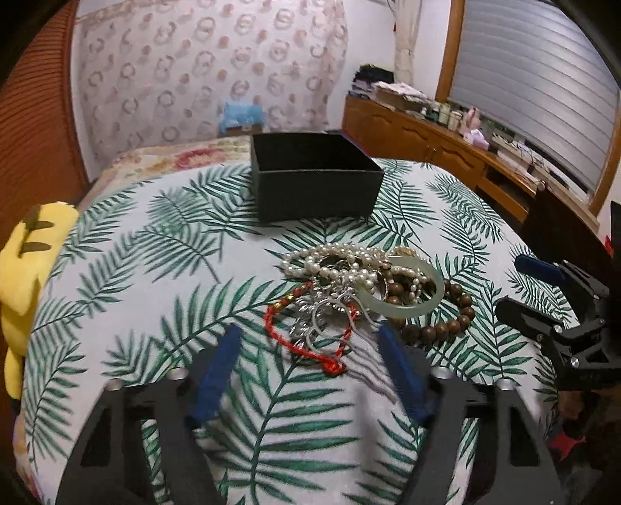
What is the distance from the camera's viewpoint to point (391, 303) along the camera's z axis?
171mm

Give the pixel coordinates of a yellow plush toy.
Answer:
[27, 272]

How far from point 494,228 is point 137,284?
47.6 cm

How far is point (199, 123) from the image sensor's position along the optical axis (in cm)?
159.0

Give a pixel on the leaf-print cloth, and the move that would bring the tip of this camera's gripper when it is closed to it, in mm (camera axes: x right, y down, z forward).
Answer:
[155, 249], offset (-148, -49, 65)

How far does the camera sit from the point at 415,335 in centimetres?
15.6

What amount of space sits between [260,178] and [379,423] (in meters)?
0.207

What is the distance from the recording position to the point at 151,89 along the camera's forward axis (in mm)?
1174

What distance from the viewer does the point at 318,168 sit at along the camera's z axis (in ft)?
1.067

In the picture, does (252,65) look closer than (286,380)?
No

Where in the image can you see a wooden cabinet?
(427, 148)

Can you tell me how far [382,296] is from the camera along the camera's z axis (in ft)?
0.599

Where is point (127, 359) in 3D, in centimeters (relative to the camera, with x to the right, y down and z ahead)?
(-12.9, 6.7, 12.1)

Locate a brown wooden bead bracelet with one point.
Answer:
(439, 326)

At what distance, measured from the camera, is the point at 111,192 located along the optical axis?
690 mm

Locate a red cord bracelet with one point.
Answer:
[307,342]

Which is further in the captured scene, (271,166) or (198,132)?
(198,132)

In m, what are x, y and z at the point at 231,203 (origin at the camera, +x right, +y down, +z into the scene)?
(-0.089, -0.068, 0.253)

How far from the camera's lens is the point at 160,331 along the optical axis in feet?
0.466

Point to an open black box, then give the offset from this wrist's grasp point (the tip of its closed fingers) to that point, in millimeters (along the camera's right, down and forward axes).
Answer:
(314, 183), offset (5, -110, 81)

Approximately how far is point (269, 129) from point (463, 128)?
5.223ft

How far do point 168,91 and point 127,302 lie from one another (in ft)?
6.672

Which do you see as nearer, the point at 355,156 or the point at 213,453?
the point at 213,453
